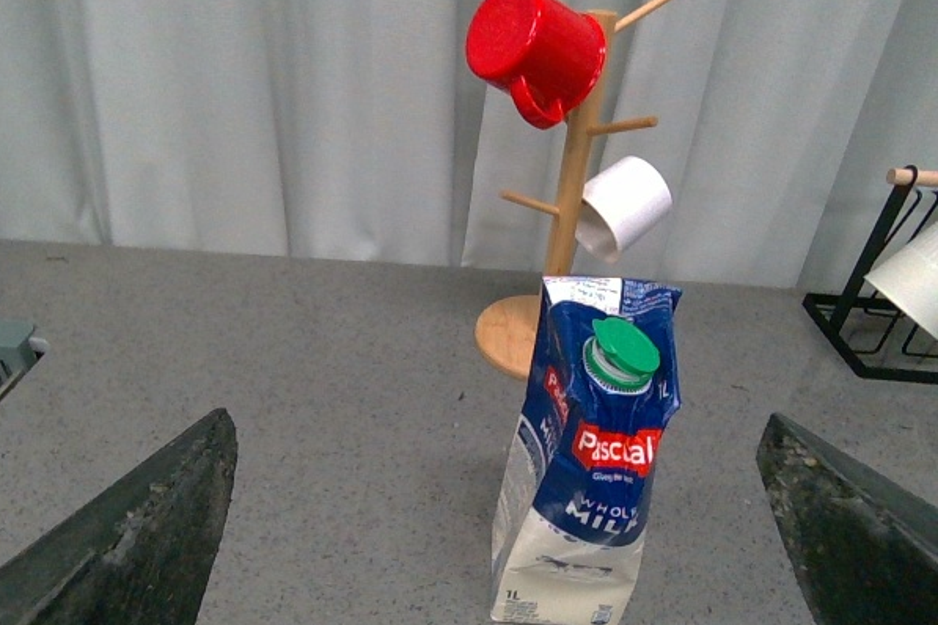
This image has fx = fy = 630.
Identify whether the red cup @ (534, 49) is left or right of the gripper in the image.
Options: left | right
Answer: right
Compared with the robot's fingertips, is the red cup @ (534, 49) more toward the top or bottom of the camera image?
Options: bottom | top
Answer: top
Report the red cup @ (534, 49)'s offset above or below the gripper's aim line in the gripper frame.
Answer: up: 1.8 cm
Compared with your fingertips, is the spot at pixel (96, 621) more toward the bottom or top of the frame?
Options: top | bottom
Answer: bottom
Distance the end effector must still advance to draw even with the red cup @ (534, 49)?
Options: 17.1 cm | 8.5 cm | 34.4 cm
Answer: 34.4 cm
